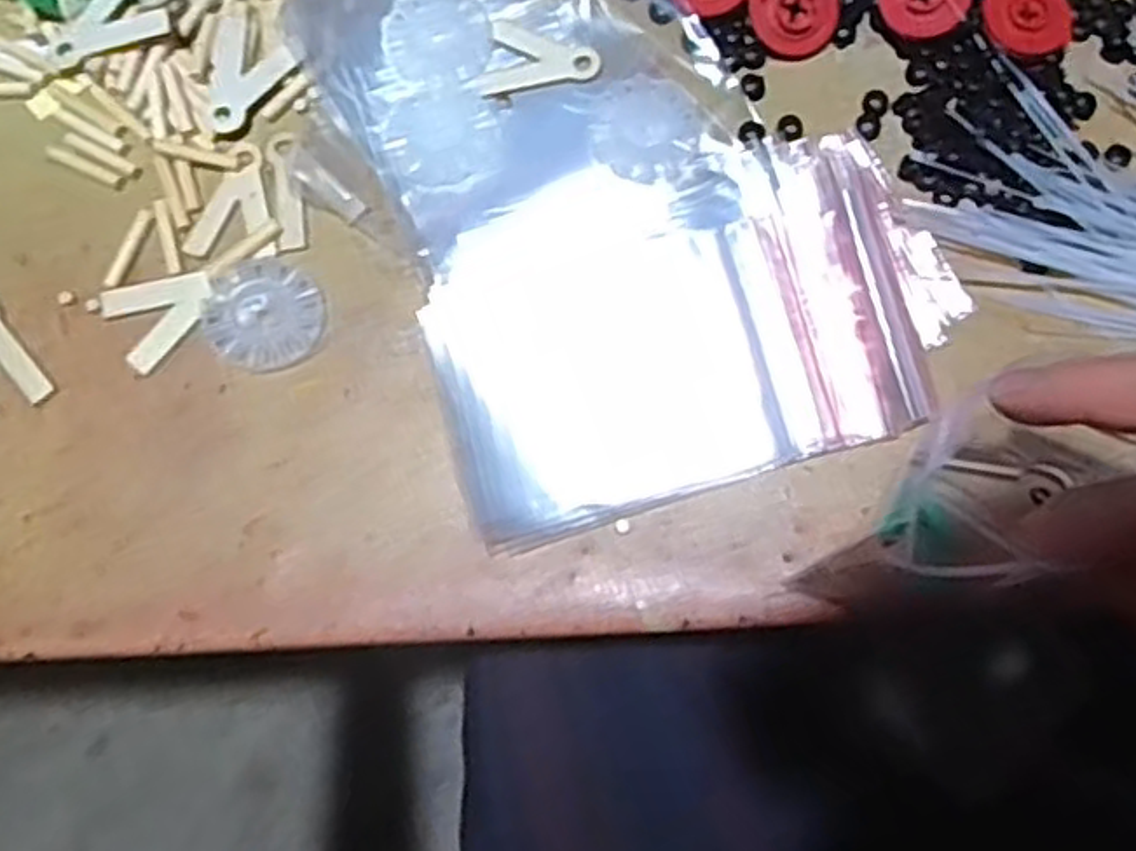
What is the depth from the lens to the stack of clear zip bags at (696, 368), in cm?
34.5
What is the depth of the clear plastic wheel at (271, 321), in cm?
35.0
